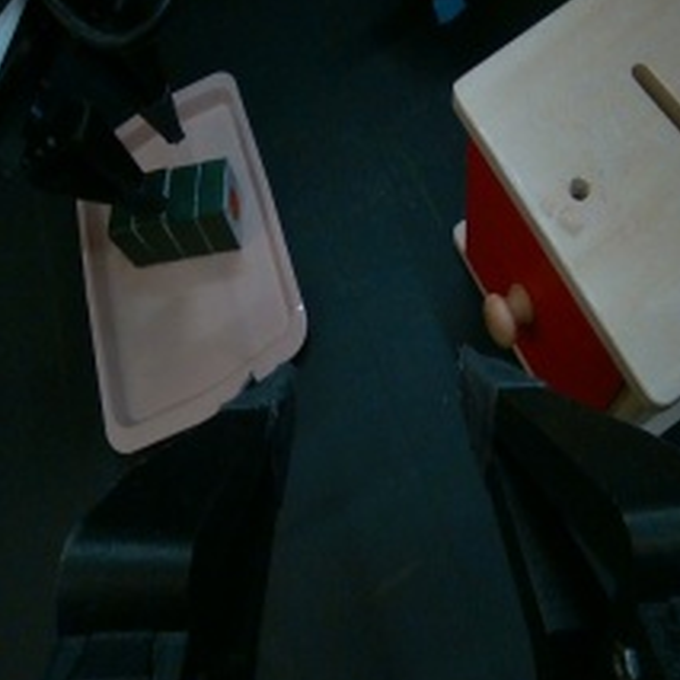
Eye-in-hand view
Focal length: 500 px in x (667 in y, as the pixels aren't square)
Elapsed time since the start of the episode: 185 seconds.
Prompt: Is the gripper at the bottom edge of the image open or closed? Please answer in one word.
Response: Open

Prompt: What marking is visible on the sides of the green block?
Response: Thin pale lines

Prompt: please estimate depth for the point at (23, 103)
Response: Around 0.232m.

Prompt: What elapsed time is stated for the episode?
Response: The stated elapsed time is 185 seconds.

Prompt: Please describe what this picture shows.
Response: A robot gripper is seen above a dark surface, with a green block on a pale pink tray to the left, another black gripper near the block, and a wooden box with a red front and a round knob to the right.

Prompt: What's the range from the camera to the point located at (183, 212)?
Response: Roughly 0.334m from the viewpoint.

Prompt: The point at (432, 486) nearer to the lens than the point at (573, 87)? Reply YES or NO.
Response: NO

